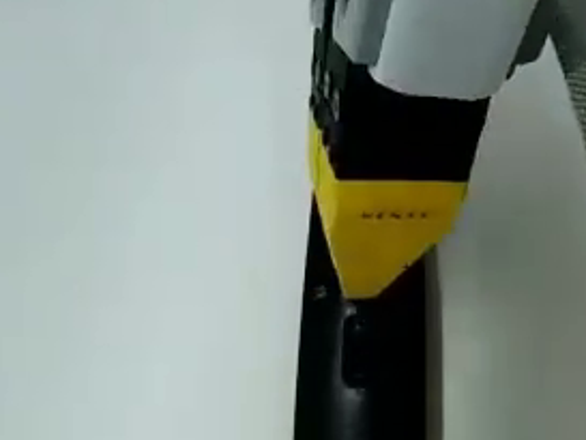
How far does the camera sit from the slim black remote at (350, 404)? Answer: About 11.8 centimeters.
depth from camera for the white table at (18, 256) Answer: About 17.7 centimeters.
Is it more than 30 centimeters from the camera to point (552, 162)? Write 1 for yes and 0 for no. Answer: 0
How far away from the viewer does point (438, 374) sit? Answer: About 13.0 centimeters.
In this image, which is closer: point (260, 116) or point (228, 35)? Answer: Point (260, 116).
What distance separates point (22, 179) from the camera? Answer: About 19.9 centimeters.
